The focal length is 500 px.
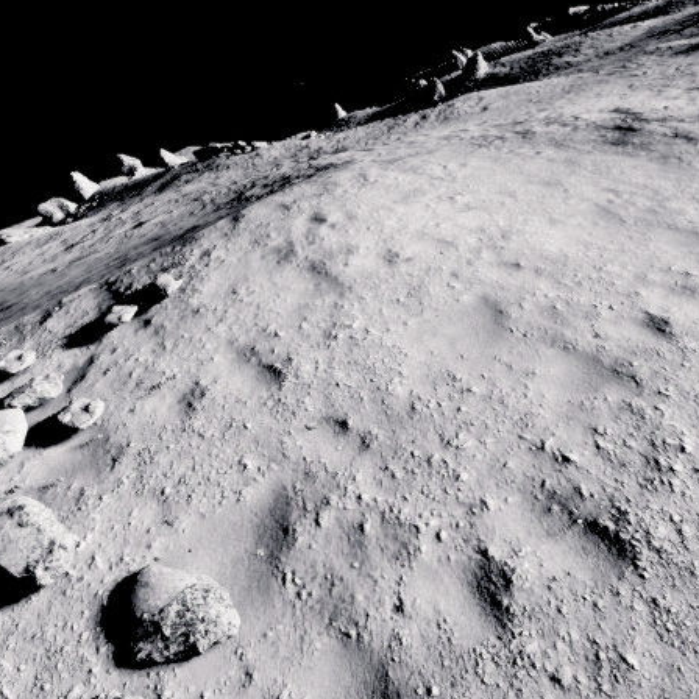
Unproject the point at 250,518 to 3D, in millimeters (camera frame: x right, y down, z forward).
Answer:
(-945, 1638, 4756)

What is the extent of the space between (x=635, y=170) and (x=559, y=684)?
1124 cm

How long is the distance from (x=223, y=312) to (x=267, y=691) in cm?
559

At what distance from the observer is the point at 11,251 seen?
2523 cm

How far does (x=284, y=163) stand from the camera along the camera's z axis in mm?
30983

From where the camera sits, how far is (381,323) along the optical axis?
23.1 feet

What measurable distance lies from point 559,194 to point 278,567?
9.48m

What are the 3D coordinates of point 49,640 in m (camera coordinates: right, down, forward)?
(-2.50, 2.44, 4.15)

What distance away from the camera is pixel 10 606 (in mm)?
4489

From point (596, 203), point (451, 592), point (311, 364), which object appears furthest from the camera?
point (596, 203)

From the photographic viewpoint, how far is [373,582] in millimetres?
4026

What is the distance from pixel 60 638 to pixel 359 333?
4611 mm

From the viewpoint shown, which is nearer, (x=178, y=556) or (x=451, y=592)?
(x=451, y=592)

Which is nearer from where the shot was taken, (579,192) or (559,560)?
(559,560)

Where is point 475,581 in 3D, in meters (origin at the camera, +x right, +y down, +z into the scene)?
(1.02, 1.88, 3.85)

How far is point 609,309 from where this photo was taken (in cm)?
645

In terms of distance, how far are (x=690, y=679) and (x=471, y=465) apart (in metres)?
2.29

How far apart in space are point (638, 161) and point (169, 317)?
11.0m

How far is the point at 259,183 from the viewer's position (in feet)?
73.9

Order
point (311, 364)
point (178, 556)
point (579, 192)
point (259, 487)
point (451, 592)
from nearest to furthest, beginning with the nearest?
point (451, 592)
point (178, 556)
point (259, 487)
point (311, 364)
point (579, 192)

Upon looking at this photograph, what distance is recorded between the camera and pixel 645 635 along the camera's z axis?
3.28 m

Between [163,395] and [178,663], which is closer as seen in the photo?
[178,663]

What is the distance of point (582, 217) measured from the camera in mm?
9099
